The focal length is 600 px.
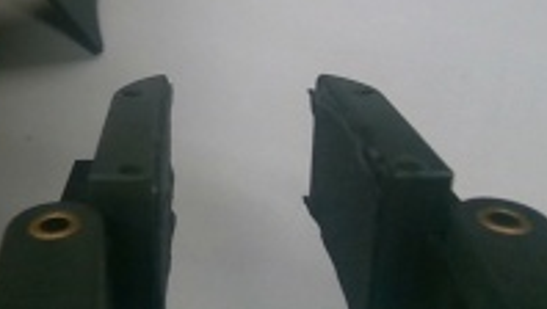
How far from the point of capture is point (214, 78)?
0.221 m

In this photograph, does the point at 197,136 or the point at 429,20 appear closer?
the point at 197,136

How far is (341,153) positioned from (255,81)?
0.444 feet

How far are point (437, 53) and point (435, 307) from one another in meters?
0.168

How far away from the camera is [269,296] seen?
0.180 m

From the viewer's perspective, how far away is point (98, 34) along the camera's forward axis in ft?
0.738

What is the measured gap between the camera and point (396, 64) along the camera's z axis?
23.0 cm

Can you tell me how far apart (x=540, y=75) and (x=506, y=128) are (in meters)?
0.030

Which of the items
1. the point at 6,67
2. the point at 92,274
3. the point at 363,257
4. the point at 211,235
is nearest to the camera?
the point at 92,274

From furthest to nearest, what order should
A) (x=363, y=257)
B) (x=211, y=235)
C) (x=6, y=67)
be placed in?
(x=6, y=67)
(x=211, y=235)
(x=363, y=257)

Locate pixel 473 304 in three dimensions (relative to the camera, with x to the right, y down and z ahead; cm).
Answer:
(2.0, 1.5, 6.8)

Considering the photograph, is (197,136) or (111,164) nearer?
(111,164)

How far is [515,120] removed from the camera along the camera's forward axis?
220mm

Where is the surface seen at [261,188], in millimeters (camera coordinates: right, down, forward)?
(-5, 11, 198)

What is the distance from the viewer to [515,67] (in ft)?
0.765

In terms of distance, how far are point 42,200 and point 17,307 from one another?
14.3 centimetres

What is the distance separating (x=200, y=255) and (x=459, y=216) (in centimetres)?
12.0

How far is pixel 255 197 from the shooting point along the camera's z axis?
196 mm

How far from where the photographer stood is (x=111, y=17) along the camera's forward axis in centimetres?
23.4

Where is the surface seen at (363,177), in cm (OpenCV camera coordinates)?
(1.1, 0.3, 8.2)

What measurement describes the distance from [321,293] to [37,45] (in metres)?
0.140

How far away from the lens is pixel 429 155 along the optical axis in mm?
81

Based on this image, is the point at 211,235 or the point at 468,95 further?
the point at 468,95
